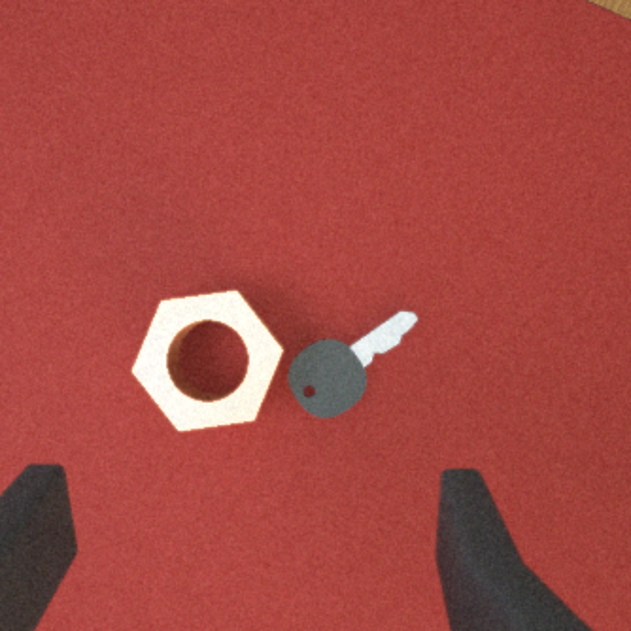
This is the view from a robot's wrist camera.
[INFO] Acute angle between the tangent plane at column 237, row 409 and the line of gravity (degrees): 89
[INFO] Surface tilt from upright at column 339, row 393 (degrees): 90
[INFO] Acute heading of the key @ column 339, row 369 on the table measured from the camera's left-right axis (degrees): 35
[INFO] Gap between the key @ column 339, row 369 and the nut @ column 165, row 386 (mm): 4
